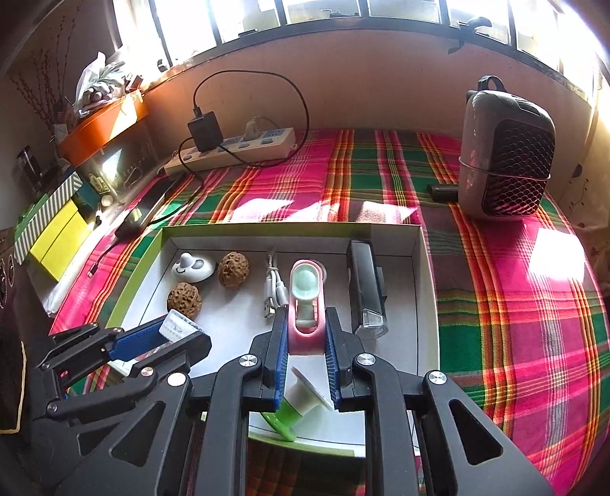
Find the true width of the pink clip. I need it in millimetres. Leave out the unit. 18
